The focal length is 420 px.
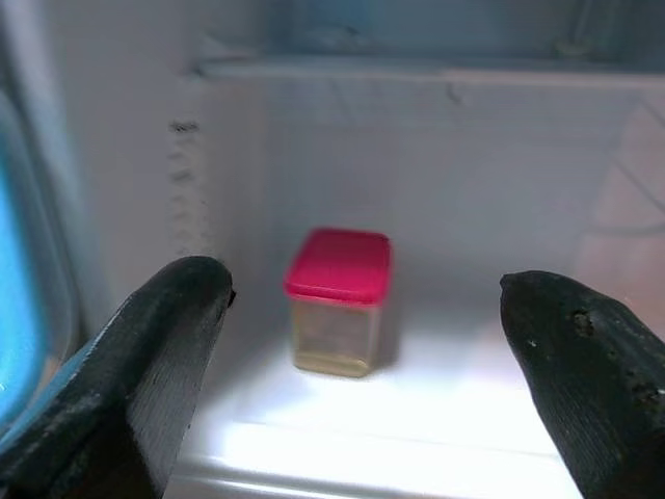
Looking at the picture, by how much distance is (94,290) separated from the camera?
0.574 feet

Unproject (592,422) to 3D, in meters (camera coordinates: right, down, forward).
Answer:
(0.041, 0.029, 0.067)

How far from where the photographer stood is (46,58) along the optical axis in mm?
139

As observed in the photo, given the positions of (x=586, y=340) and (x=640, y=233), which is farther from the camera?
(x=640, y=233)

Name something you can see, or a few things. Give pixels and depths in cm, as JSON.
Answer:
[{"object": "shelf", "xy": [415, 417], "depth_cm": 25.3}, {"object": "red-lidded jar", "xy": [337, 300], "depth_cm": 25.3}]

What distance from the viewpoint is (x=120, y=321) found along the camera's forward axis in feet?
0.218

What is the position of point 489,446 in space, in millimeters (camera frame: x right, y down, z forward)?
(88, 115, 236)

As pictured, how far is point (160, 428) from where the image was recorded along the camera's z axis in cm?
6.6

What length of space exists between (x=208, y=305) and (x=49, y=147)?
112mm

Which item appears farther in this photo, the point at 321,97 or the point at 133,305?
the point at 321,97

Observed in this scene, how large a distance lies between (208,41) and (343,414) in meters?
0.233

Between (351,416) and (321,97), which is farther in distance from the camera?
(321,97)

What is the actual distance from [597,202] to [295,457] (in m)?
0.298

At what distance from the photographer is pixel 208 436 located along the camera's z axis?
9.31 inches

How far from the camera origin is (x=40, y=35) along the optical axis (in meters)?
0.136

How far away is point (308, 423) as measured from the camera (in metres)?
0.247

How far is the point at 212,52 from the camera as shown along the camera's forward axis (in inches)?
9.71

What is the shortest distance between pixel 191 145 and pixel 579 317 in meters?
0.216
